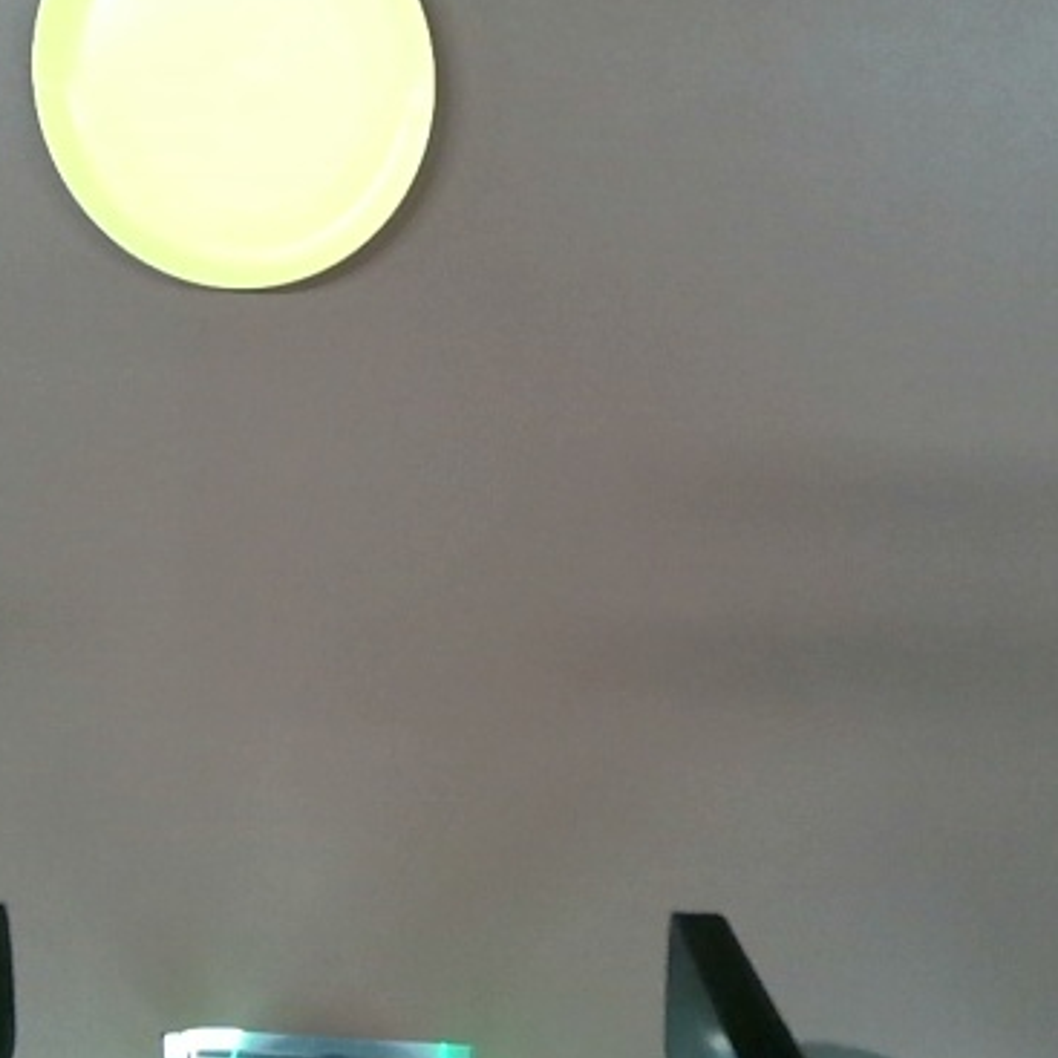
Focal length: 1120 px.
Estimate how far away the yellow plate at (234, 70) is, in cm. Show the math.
Actual size: about 18.7 cm
Edge pixels: (33, 73), (433, 73)
Apparent size = 433 - 33 = 400 px
Distance = focal length * actual size / apparent size = 1120 * 18.7 / 400 = 52.4 cm
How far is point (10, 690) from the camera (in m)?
0.63
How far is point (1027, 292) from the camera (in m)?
0.55
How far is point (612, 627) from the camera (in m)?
0.61
